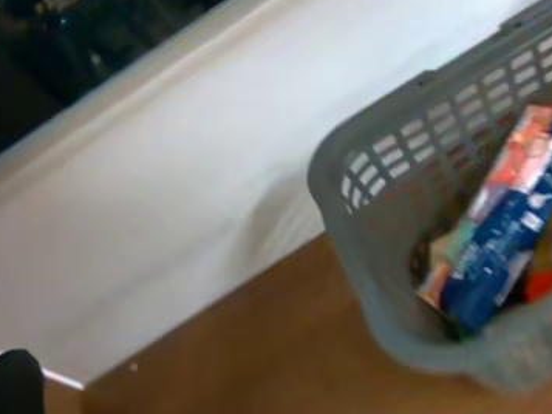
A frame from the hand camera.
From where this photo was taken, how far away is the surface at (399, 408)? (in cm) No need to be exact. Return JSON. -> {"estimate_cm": 62}
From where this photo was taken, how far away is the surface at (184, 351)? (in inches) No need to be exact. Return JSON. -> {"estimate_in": 34}
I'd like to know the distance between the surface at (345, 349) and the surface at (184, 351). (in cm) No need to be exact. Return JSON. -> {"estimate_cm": 30}
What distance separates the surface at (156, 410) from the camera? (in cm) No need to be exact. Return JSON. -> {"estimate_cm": 83}
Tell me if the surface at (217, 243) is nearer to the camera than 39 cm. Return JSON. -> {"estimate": false}
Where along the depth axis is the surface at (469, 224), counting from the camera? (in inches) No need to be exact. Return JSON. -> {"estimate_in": 21}
